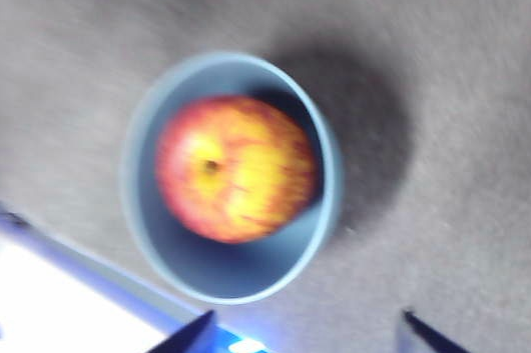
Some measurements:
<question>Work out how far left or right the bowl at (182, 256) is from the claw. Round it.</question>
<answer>My estimate is 7 cm to the left.</answer>
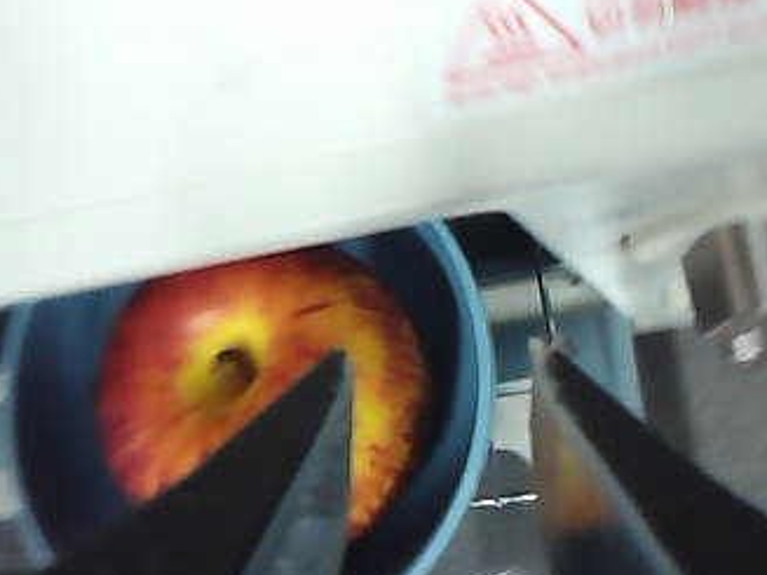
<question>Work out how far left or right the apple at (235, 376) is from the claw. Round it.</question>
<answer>My estimate is 5 cm to the left.</answer>
